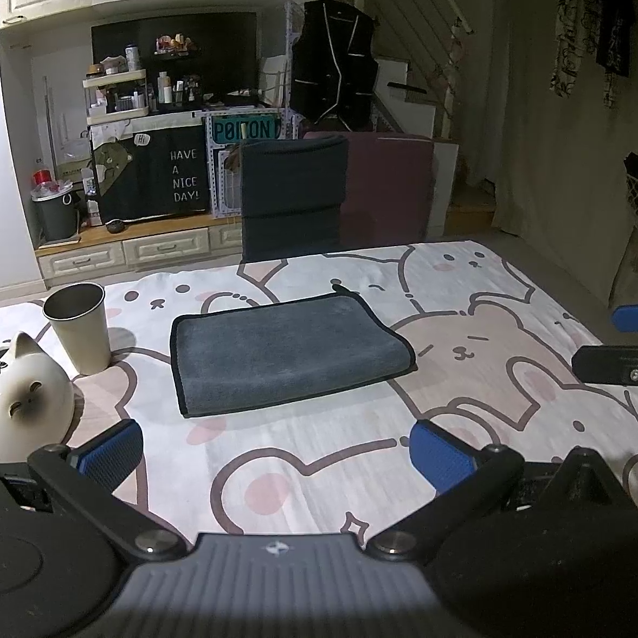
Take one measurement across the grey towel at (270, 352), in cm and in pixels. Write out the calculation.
True span ≈ 30.5 cm
Endpoints: (172, 371), (391, 329)
Apparent span = √((391 - 172)² + (371 - 329)²) = 223 px
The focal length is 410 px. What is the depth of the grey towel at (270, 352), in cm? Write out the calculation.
Distance = focal length × true span / apparent span = 410 × 30.5 / 223 = 56.1 cm
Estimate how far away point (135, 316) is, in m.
0.61
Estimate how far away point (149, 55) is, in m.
1.72
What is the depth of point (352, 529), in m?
0.35
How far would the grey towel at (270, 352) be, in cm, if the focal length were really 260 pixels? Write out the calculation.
Distance = focal length × true span / apparent span = 260 × 30.5 / 223 = 35.6 cm
